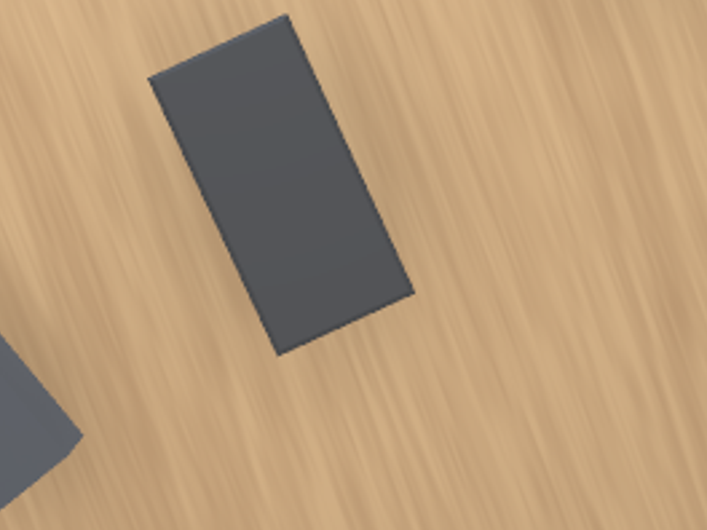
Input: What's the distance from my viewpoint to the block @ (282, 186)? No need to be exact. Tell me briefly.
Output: Close to 20 cm.
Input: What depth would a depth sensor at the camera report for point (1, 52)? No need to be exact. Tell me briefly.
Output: Depth: 24 cm.
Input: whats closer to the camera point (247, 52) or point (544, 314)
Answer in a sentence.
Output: Point (247, 52) is closer.
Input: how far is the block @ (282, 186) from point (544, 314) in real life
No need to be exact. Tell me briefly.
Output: Roughly 9 cm in a straight line.
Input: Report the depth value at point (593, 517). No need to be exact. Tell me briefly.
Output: Depth: 26 cm.
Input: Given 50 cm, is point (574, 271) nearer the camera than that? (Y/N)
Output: Y
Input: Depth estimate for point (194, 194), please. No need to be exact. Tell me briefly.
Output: Close to 25 cm.
